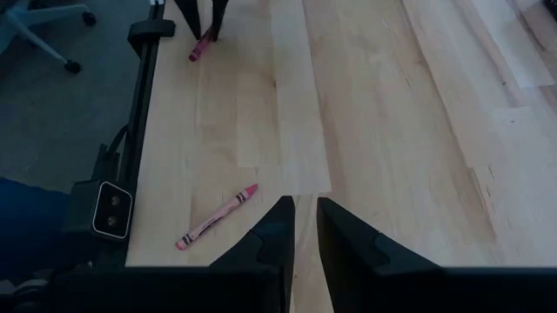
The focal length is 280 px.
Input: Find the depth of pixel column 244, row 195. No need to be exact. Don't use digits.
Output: Eleven inches
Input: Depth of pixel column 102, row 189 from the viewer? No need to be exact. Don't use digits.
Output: Nine inches
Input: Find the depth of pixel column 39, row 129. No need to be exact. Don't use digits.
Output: Fifty-two inches
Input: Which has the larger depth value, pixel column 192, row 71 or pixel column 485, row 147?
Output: Pixel column 192, row 71
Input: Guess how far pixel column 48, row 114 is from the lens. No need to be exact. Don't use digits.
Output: Fifty-three inches
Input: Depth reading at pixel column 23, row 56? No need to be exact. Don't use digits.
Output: Sixty inches
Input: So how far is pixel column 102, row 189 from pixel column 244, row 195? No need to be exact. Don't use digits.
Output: Five inches
